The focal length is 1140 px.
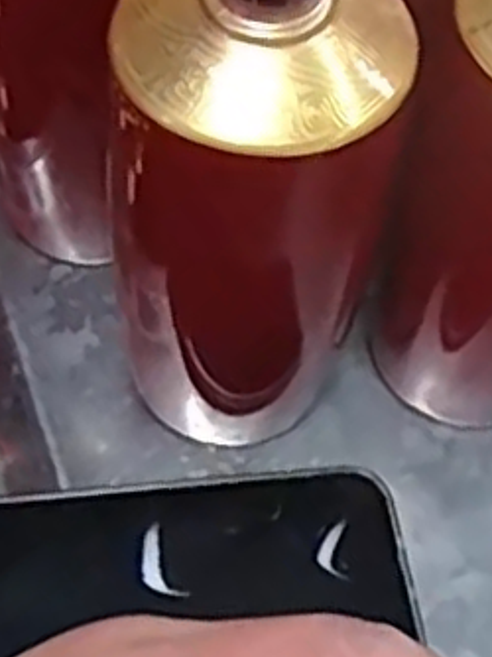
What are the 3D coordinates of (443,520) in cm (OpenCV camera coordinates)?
(6.9, 6.7, 40.7)

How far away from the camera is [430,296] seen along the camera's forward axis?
0.390 m

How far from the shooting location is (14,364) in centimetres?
42.3

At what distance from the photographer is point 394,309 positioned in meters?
0.408

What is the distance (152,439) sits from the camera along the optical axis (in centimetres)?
41.6

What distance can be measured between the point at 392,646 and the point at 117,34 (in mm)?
175

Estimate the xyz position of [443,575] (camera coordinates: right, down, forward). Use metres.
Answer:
(0.067, 0.083, 0.395)

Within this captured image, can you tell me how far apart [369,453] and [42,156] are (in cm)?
16.6

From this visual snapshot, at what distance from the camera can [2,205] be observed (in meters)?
0.461

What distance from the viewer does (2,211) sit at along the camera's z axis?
1.518ft

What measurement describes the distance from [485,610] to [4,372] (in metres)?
0.188

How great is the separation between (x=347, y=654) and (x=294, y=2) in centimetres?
15.5

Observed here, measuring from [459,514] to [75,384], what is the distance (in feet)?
0.477

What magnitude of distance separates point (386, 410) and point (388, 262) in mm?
65

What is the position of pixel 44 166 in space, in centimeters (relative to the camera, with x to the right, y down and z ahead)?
(-7.8, -6.3, 43.5)

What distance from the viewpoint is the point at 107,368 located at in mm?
426

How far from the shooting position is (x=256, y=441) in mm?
413

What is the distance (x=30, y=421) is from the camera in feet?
1.356
